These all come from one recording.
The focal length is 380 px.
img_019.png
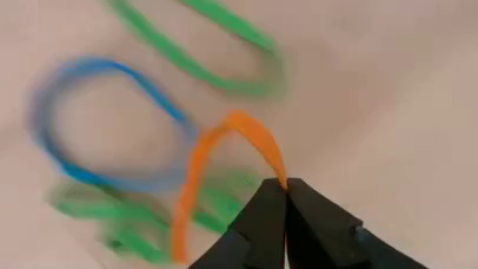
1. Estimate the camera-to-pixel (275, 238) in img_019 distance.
0.070 m
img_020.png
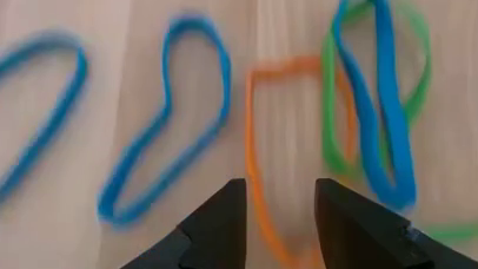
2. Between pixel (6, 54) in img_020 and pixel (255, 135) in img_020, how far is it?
0.093 m
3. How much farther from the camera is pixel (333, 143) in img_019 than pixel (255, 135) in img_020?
0.034 m
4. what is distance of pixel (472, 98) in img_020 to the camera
0.136 m
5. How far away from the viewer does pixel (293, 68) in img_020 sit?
0.137 m
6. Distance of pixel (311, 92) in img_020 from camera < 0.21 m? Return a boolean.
true
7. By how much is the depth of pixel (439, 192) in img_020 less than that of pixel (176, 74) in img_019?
0.029 m
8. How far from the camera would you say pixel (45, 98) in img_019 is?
0.155 m
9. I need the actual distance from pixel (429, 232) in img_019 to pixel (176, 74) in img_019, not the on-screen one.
0.134 m
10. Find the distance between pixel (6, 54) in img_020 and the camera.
0.137 m
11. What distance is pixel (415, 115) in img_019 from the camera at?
0.164 m
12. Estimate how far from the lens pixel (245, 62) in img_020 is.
0.138 m
